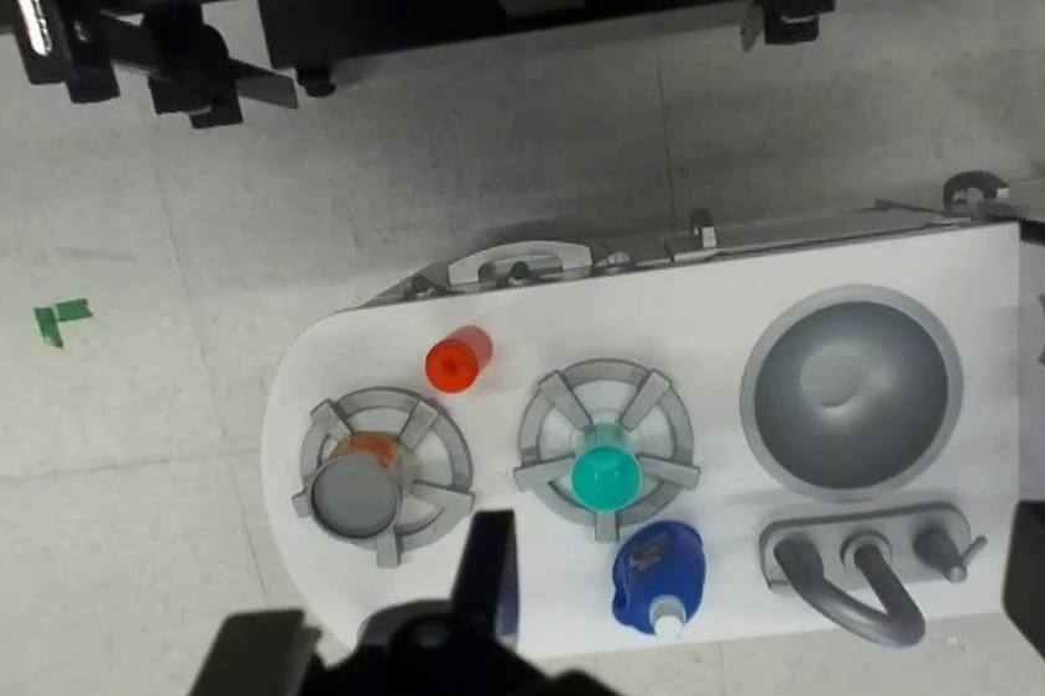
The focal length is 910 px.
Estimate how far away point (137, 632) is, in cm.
126.9
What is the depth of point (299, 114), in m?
1.06
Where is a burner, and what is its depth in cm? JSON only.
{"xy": [649, 398], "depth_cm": 65.9}
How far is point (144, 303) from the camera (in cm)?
113.5
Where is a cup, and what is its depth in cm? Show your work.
Location: (606, 476)
Edges: (605, 423), (605, 512)
Size in the image = 512 - 423 = 89 px
Actual size ~ 6.6 cm
Depth = focal length * actual size / size in the image = 910 * 6.6 / 89 = 67.5 cm
